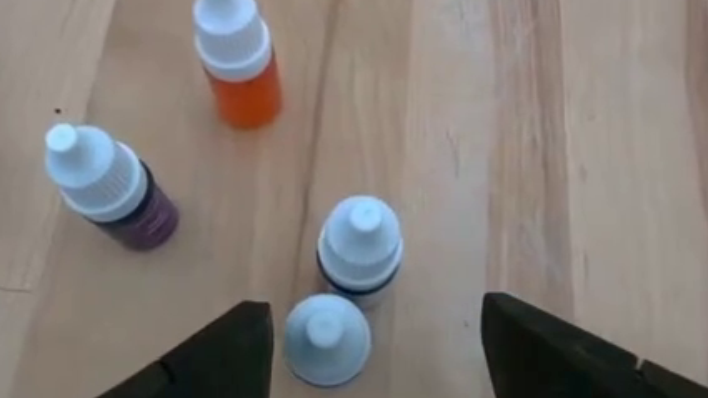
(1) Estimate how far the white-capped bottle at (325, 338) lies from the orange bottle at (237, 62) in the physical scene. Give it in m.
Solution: about 0.068 m
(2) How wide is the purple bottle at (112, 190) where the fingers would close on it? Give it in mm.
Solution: about 17 mm
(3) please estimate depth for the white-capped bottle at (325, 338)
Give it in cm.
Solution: about 10.5 cm
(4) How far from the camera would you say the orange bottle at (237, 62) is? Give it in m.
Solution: about 0.128 m
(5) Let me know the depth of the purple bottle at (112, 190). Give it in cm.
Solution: about 11.4 cm
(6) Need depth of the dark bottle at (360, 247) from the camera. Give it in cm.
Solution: about 10.4 cm
